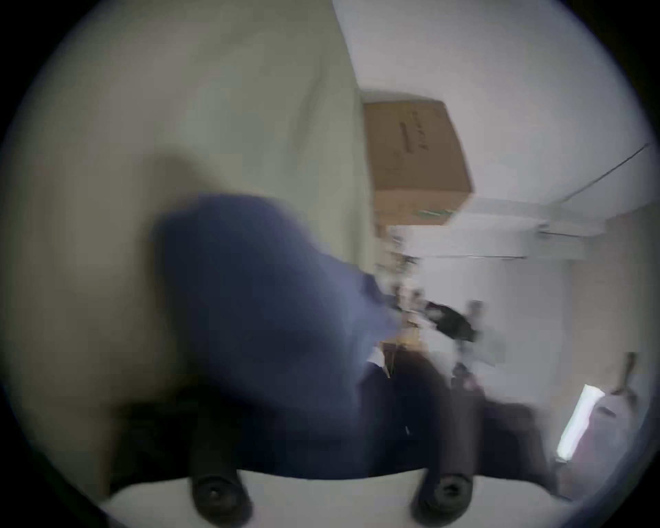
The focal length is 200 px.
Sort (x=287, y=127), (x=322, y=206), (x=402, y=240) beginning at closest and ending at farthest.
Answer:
(x=287, y=127)
(x=322, y=206)
(x=402, y=240)

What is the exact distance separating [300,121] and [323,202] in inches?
3.44

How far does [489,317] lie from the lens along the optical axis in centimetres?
242.6

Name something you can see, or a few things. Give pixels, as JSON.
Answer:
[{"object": "shirt", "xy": [267, 303]}]

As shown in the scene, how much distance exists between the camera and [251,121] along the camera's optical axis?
77mm

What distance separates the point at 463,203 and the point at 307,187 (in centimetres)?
97.4

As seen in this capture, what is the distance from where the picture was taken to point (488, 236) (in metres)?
2.446

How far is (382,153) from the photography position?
812 mm

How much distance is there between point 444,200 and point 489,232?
8.505ft

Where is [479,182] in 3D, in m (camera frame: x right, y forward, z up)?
(1.458, 1.438, 0.809)

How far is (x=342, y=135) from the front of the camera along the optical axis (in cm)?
28.8

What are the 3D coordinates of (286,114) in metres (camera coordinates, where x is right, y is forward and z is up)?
(-0.031, 0.109, 0.106)

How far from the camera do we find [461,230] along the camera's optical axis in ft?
8.407

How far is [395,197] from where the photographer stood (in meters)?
0.850

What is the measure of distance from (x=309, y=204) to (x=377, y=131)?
95.4 centimetres

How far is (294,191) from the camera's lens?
0.133 metres

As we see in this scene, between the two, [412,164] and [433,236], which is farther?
[433,236]

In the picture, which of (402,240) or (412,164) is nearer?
(412,164)
